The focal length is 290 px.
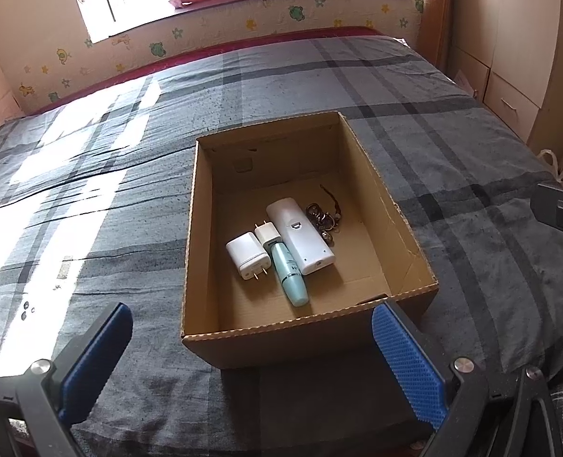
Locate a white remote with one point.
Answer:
(304, 236)

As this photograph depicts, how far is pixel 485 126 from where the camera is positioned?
0.520 m

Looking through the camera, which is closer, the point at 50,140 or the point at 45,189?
the point at 45,189

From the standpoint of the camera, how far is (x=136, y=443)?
0.227 meters

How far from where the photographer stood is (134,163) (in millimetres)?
581

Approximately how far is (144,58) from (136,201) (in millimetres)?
1107

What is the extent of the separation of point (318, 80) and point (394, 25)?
0.968 meters

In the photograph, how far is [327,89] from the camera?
0.680 metres

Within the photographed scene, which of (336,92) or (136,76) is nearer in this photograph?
(336,92)

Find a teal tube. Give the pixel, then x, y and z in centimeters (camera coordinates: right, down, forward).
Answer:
(289, 274), at (1.0, 5.4, 33.8)

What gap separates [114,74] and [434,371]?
1651 millimetres

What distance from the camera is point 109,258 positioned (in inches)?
16.29

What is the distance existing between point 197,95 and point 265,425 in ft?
2.600

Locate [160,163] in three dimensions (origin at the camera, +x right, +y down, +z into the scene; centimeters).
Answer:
(-25.3, -13.6, 56.1)

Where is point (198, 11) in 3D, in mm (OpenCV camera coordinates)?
(-354, -1010, 1032)

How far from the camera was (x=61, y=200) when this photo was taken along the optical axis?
52.8cm

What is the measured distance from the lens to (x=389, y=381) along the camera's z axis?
0.265 metres

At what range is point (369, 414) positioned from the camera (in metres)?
0.245

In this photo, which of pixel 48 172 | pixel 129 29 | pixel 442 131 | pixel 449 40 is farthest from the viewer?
pixel 449 40

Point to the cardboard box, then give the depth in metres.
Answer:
(377, 182), 0.319 metres
